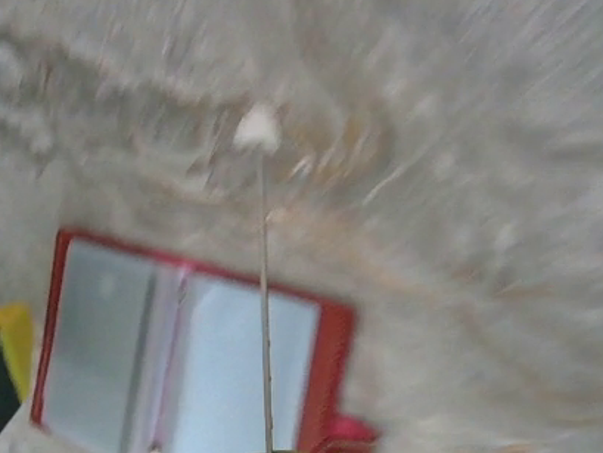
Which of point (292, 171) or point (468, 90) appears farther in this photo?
point (292, 171)

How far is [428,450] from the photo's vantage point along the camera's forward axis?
19.9 centimetres

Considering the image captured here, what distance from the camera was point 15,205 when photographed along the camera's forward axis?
0.303 metres

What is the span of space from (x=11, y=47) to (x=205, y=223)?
16.5 centimetres

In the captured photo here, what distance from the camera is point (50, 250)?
290 mm

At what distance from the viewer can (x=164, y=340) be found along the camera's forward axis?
25.2cm

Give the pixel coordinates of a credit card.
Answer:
[267,323]

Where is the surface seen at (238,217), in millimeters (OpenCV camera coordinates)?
(-27, -4, 240)

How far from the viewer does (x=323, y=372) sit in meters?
0.216

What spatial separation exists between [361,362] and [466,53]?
114 millimetres

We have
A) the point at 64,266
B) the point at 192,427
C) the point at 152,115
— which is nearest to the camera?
the point at 192,427

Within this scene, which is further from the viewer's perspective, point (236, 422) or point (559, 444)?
point (236, 422)

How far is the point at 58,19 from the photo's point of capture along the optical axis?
0.294 m

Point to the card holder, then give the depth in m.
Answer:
(211, 382), 0.239 m

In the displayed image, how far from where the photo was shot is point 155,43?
0.865 feet

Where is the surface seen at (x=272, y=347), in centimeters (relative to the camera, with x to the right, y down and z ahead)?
(-1.2, 4.8, 22.5)

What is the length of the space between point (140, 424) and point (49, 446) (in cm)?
6.8

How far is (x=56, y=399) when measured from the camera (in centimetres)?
28.0

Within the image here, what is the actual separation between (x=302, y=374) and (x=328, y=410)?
17 mm
